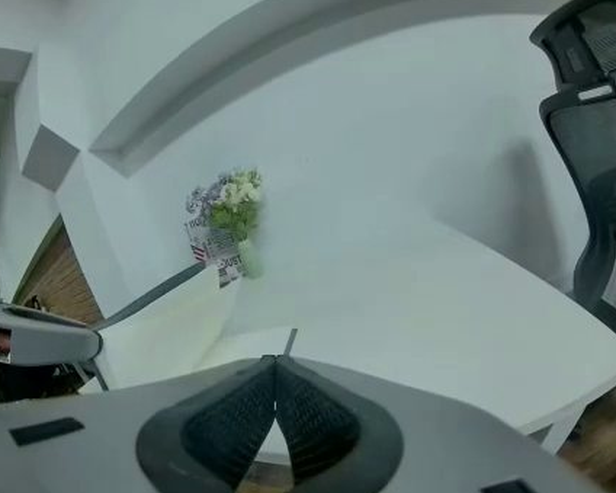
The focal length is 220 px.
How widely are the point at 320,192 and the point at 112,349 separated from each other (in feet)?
2.004

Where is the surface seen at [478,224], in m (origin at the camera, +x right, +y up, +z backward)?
(0.520, 0.065, -0.595)

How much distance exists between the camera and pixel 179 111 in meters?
0.639

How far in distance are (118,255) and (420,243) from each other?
3.276 ft

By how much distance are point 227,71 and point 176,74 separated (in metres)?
0.167

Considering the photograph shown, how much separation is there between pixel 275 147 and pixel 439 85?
1.711 feet

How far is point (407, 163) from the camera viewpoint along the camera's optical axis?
1.934 ft

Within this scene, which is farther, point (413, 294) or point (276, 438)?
point (413, 294)

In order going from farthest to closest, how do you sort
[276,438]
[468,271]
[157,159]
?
[157,159]
[468,271]
[276,438]

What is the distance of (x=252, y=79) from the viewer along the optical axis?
1.907ft

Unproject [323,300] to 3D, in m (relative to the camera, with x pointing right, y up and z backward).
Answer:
(0.029, -0.098, -0.395)

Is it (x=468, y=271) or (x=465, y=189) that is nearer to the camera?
(x=468, y=271)

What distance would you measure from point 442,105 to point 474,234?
1.265 ft

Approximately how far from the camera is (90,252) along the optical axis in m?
0.681

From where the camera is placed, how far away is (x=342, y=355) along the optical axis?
24.2 cm

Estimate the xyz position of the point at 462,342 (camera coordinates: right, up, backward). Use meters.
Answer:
(0.160, -0.095, -0.195)

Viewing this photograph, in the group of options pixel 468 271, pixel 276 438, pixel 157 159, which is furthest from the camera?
pixel 157 159

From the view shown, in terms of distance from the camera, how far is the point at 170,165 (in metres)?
0.703

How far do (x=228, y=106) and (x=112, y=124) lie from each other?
1.484 feet

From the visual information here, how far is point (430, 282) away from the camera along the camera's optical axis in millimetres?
324

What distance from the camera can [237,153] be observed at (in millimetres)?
656

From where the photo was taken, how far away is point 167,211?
75.8 centimetres

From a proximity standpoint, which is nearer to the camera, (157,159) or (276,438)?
(276,438)
